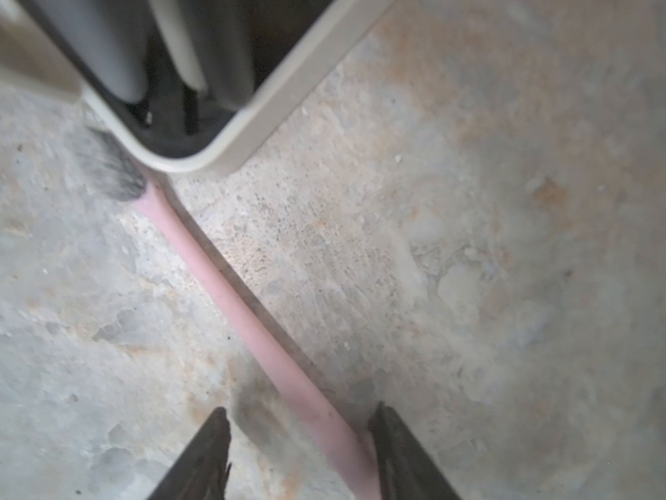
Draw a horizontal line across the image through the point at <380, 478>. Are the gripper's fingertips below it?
no

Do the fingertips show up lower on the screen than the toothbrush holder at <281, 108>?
yes

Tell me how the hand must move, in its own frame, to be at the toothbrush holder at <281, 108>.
left 6 millimeters; up 84 millimeters; forward 22 millimeters

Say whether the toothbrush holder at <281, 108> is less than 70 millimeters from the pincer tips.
no

